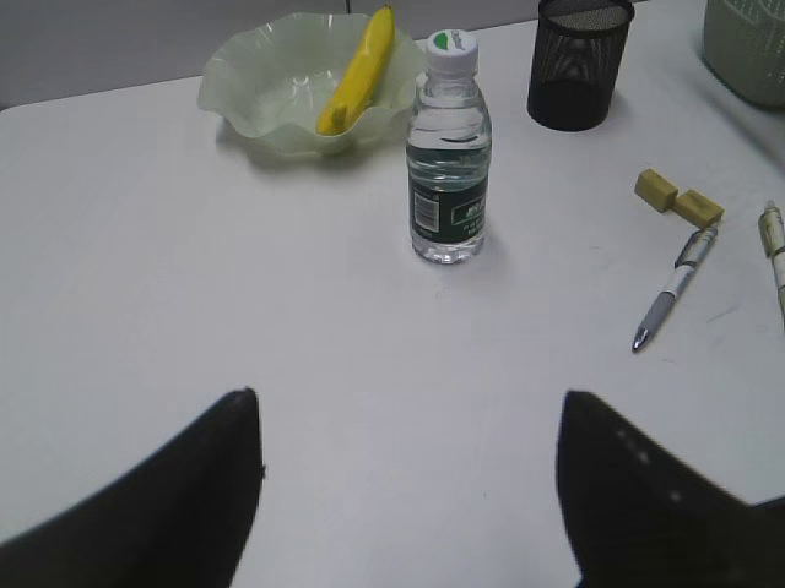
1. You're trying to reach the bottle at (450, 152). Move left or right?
right
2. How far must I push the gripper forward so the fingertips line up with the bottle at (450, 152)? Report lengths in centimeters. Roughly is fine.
roughly 29 centimeters
